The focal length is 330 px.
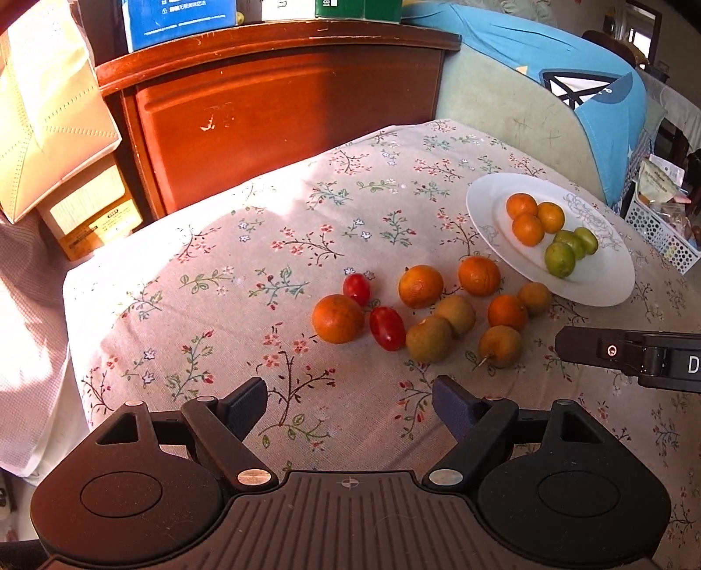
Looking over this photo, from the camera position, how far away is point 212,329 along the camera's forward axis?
0.673ft

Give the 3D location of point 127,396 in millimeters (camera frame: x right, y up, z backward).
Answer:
(-139, -58, -163)

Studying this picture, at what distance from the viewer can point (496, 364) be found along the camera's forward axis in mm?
189

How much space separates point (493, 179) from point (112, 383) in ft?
1.340

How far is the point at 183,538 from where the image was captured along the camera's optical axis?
0.124ft

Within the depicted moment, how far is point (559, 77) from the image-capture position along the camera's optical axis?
0.295 m

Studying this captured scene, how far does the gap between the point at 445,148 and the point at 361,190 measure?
169 mm

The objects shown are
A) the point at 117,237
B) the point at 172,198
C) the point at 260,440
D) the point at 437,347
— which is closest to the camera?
the point at 260,440

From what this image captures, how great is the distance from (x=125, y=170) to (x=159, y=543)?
44.2 centimetres

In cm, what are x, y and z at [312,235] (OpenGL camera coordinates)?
(-3.3, 5.8, -27.3)

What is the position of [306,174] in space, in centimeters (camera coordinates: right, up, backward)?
(-5.0, 14.1, -33.8)

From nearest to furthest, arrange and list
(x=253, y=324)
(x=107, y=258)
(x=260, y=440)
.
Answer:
(x=260, y=440) → (x=253, y=324) → (x=107, y=258)

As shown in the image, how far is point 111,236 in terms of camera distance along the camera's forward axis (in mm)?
373

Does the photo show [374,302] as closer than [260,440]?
No

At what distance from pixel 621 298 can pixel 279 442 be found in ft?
0.999

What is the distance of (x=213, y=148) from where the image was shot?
0.940 feet

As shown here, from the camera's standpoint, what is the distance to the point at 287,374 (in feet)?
0.620

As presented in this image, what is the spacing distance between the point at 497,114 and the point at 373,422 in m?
0.478

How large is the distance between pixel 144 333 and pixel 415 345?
18.3cm

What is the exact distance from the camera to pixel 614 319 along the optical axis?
22.8cm

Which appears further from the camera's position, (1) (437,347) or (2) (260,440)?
(1) (437,347)

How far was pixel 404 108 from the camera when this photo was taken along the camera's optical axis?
1.392ft
